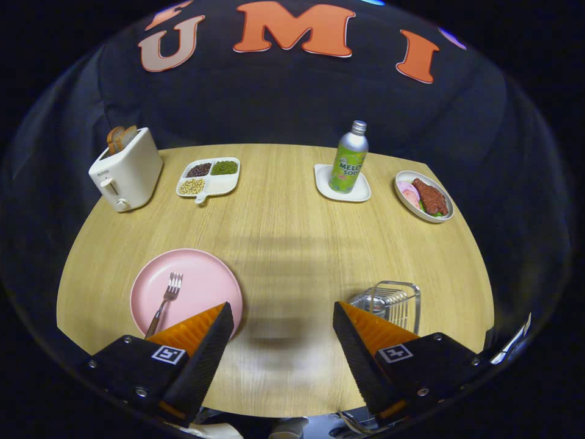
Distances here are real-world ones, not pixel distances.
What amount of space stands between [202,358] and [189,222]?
37.2 cm

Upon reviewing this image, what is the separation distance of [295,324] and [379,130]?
74.8cm

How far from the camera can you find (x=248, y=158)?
1.832 ft

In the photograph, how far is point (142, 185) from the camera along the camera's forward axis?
37.4cm

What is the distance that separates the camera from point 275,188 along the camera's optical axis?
47.1cm

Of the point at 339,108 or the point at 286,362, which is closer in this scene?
the point at 286,362

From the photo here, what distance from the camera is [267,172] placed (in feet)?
1.68

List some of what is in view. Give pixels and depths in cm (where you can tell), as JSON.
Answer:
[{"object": "pink plate", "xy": [200, 275], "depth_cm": 30.3}, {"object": "wire cutlery holder", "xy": [390, 299]}, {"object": "white toaster", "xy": [128, 172], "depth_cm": 31.6}, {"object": "fork", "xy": [168, 296], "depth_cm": 26.5}, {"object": "green soda bottle", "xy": [350, 160], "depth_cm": 37.8}]

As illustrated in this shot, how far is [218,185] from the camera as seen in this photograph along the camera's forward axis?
446mm

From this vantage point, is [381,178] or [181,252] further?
[381,178]

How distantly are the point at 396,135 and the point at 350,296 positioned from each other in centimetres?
69.1

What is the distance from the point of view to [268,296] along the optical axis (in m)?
0.30

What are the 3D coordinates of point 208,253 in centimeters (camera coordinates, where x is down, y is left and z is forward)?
(6.5, 14.0, 30.8)

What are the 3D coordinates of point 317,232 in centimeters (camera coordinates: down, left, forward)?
(2.9, -4.8, 38.8)

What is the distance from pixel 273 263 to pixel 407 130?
0.73 meters

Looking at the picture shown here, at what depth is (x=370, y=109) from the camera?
559 millimetres

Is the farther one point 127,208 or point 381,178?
point 381,178

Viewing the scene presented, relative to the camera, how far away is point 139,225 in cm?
36.7
